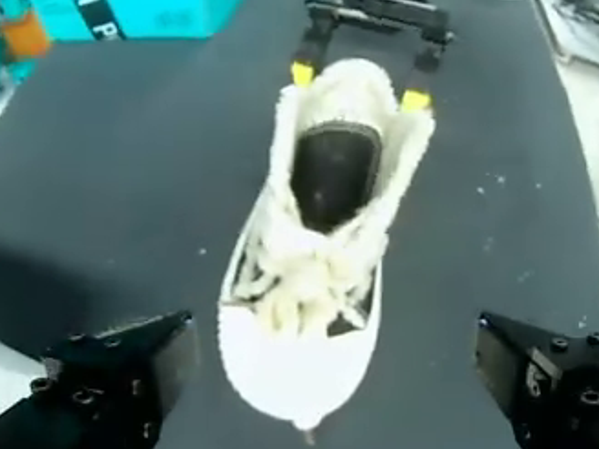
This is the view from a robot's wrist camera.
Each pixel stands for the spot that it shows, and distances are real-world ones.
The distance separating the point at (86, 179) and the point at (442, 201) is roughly 31.0 cm.
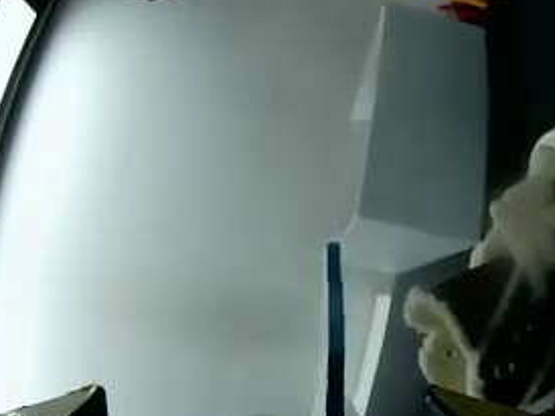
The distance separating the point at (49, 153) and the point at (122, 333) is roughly 90.6 cm.
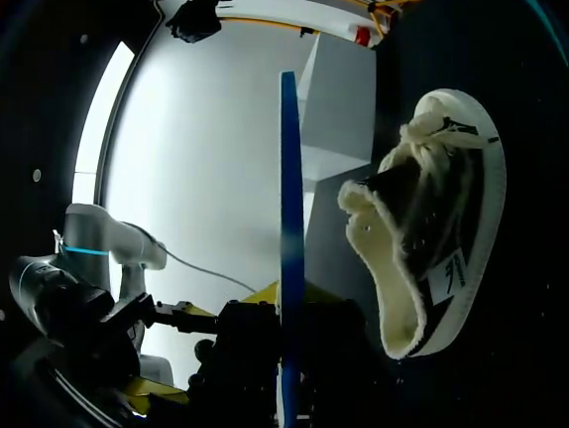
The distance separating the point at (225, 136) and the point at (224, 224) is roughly 68.3 cm.
